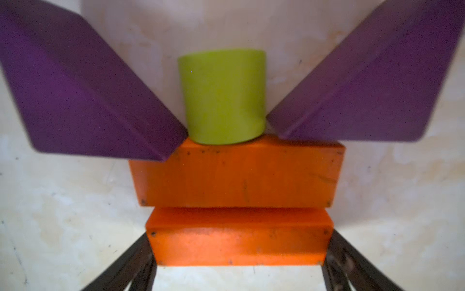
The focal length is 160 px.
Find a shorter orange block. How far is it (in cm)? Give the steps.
Pixel: (239, 241)
Edge pixels: (147, 237), (330, 238)
Apparent size = sqrt((330 - 147)^2 + (238 - 237)^2) = 183 px
True size: about 8.8 cm
Distance = focal length * true size / apparent size = 160 * 8.8 / 183 = 7.7 cm
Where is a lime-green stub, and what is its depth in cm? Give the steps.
Pixel: (222, 95)
Edge pixels: (184, 99), (265, 94)
Apparent size = sqrt((265 - 184)^2 + (99 - 94)^2) = 81 px
True size: about 3.2 cm
Distance = focal length * true size / apparent size = 160 * 3.2 / 81 = 6.3 cm
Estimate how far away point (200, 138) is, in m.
0.065
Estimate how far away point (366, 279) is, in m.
0.062
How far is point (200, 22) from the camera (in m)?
0.065
